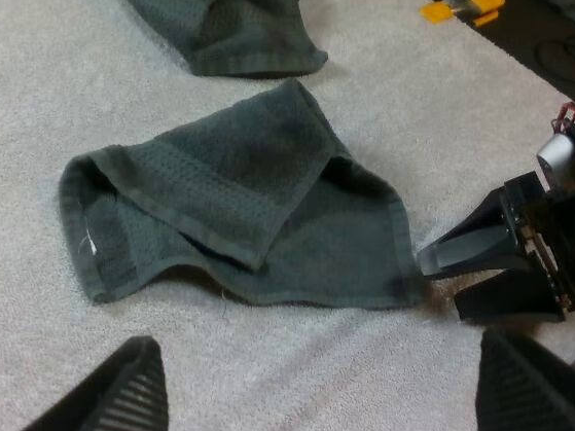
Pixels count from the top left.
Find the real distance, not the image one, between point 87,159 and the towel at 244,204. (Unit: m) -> Approximately 0.120 meters.
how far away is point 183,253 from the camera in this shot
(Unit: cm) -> It's about 45.7 centimeters away.
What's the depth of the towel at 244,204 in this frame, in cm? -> The depth is 48.2 centimeters.
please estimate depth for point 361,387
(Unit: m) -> Maybe 0.433 meters.
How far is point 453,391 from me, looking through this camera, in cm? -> Roughly 44.3 centimeters from the viewpoint.
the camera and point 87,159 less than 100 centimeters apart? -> yes
